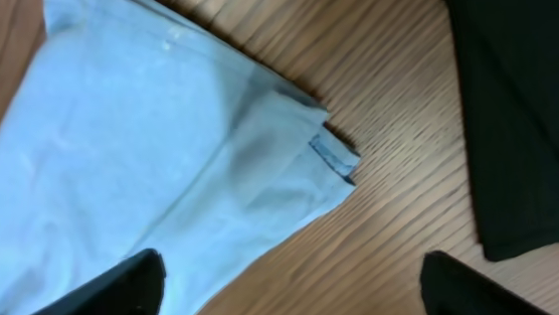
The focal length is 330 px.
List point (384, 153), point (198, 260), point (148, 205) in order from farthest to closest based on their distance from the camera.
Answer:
1. point (198, 260)
2. point (148, 205)
3. point (384, 153)

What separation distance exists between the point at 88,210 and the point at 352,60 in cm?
19.4

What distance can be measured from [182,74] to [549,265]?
0.923ft

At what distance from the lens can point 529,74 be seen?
0.162m

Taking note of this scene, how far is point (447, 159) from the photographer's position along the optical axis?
0.627 feet

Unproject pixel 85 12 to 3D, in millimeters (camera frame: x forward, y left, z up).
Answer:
(158, 94, 70)

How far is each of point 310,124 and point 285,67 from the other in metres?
0.034

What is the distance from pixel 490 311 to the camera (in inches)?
2.48

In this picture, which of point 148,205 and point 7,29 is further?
point 148,205

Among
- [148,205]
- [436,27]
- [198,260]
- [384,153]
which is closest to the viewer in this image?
[436,27]

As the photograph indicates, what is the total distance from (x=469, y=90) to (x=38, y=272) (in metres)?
0.318

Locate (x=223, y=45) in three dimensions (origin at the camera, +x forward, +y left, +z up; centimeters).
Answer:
(16.2, 2.8, 5.6)

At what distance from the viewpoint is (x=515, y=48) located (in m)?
0.156

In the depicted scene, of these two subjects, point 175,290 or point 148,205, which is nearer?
point 148,205

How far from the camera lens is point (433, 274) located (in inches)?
3.41

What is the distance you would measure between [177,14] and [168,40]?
14 mm

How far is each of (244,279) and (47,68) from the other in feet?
0.604

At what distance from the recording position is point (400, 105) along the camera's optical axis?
17.5cm

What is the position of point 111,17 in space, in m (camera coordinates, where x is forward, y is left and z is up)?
(0.159, 0.082, 0.068)

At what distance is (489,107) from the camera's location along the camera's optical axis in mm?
172

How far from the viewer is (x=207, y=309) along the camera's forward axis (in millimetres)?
268

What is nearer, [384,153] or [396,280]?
[384,153]

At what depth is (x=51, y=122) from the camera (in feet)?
0.618
